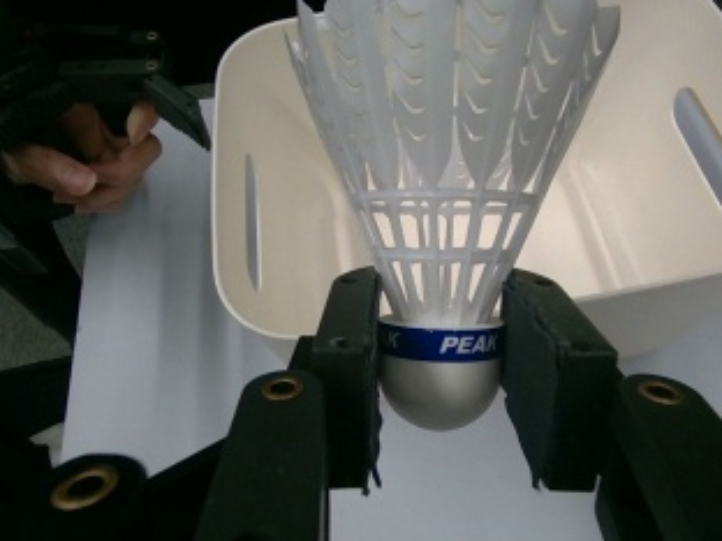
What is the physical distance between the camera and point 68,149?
0.305 metres

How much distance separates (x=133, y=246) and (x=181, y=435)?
15.3cm

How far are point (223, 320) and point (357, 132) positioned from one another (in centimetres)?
30.4

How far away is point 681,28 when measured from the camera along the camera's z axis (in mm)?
277

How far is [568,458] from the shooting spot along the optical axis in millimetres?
73

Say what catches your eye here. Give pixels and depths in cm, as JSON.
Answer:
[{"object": "shuttlecock", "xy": [445, 211], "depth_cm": 7.6}]

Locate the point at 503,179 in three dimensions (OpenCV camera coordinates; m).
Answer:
(0.022, -0.014, 0.076)

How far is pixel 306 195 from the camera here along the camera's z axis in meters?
0.367

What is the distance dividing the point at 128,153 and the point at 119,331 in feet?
0.423

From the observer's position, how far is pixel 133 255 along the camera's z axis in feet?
1.279

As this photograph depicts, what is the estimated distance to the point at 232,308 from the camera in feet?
0.651

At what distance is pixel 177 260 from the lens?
385 mm

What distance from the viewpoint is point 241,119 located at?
0.274 metres

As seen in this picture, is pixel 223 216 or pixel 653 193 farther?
pixel 653 193

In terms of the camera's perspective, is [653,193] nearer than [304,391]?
No

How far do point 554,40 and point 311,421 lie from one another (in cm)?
6.0

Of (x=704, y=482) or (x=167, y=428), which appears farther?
(x=167, y=428)

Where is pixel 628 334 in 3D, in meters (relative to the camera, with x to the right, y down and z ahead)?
(0.137, 0.033, 0.249)
